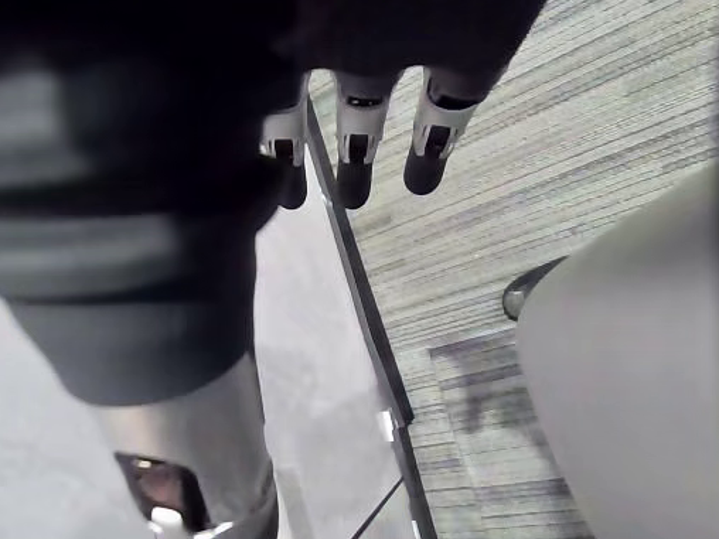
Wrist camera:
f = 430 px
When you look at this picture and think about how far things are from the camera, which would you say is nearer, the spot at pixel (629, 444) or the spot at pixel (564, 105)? The spot at pixel (629, 444), it seems.
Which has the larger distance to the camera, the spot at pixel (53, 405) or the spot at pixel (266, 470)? The spot at pixel (53, 405) is farther.
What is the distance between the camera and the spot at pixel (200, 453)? Close to 0.059 meters.
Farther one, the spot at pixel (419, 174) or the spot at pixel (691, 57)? Looks like the spot at pixel (691, 57).
